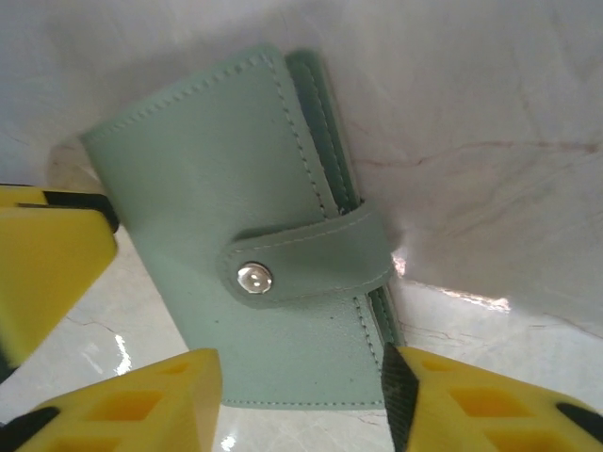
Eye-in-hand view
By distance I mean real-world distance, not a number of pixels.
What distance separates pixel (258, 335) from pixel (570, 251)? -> about 3.5 in
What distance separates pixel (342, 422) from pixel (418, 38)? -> about 5.3 in
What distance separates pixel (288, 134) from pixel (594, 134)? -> about 2.6 in
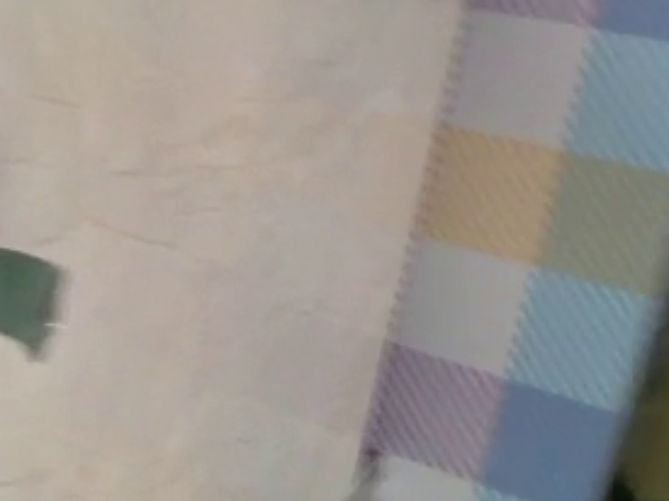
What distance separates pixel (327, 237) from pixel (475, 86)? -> about 10.4 in
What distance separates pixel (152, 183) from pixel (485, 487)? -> about 20.3 in
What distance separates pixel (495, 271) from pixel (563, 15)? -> about 7.5 in
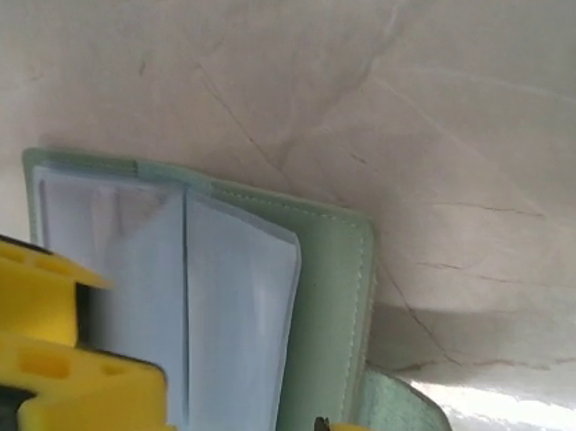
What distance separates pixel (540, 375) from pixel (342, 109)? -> about 3.4 in
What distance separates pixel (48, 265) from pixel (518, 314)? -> about 5.0 in
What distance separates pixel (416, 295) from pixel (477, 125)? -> about 1.9 in
